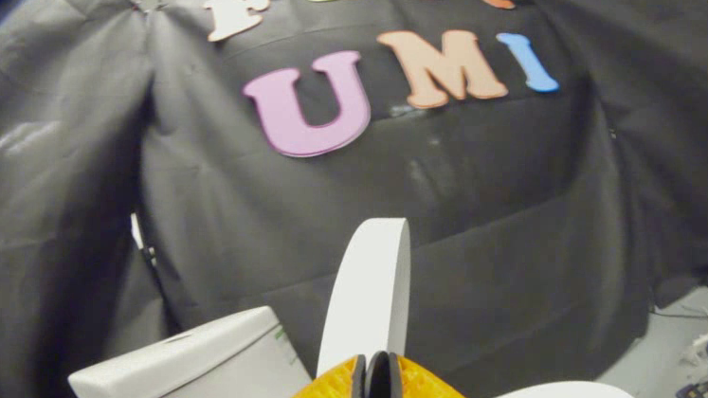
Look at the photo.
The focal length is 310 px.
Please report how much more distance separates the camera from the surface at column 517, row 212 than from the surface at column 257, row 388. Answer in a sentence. The gap is 17.6 inches.
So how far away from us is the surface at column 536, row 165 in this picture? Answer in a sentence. Its depth is about 29.4 inches.
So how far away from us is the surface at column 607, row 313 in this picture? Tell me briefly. Roughly 25.7 inches from the viewpoint.
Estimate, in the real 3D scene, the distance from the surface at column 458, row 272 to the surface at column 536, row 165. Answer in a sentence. I get 16.2 inches.
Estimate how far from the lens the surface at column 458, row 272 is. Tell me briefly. 26.7 inches, roughly.
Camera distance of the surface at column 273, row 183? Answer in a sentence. It's 27.6 inches away.
